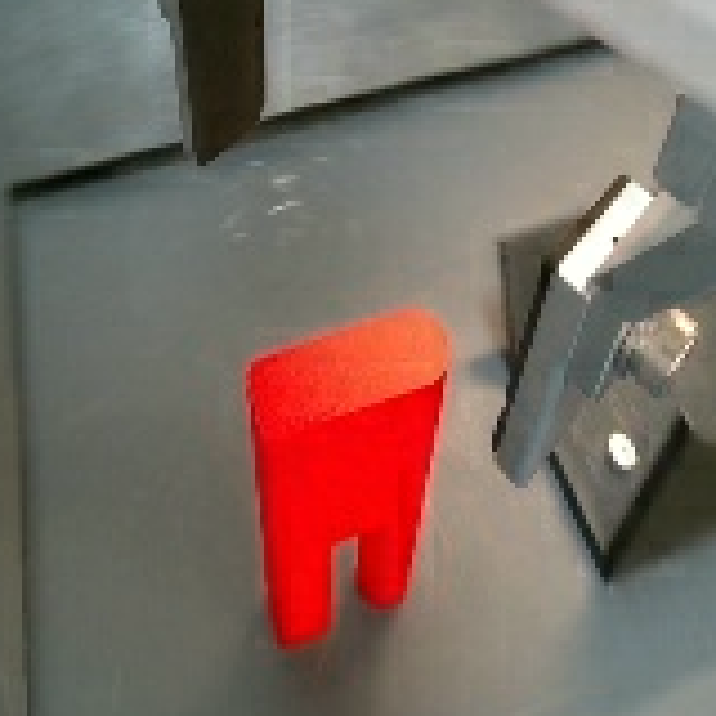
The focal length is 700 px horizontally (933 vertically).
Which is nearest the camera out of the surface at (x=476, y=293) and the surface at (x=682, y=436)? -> The surface at (x=682, y=436).
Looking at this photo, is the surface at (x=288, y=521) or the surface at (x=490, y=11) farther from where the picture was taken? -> The surface at (x=490, y=11).
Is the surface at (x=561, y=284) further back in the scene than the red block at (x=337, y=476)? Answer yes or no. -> No.
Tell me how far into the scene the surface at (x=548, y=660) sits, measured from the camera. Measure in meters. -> Roughly 0.250 m.
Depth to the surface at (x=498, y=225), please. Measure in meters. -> Roughly 0.355 m.
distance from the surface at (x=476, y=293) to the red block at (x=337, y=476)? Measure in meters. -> Roughly 0.163 m.
